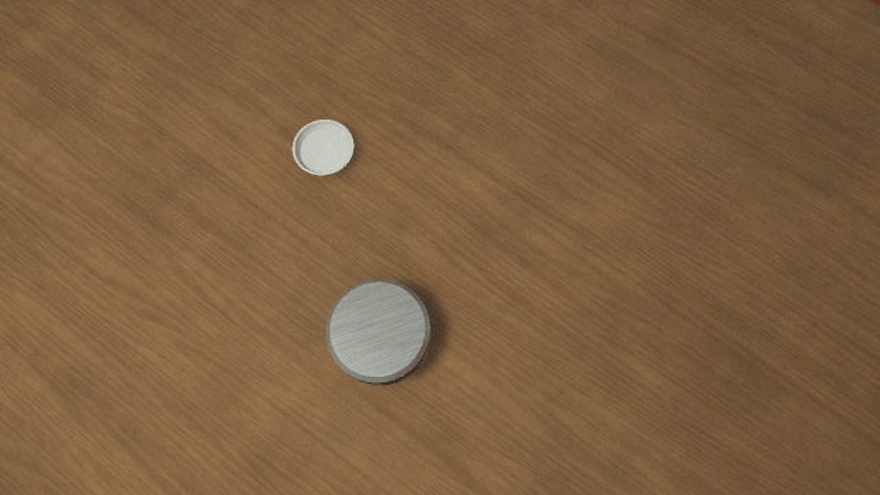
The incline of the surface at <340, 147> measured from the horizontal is 1°.
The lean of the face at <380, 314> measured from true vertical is 90°.
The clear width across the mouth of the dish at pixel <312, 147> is 5.2 cm.
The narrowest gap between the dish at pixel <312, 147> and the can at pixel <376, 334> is 11.2 cm.
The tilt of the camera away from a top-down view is 17°.
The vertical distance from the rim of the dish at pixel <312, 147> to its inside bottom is 0.7 cm.
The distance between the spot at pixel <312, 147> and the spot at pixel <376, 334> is 19.6 cm.
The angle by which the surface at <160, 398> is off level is 0°.
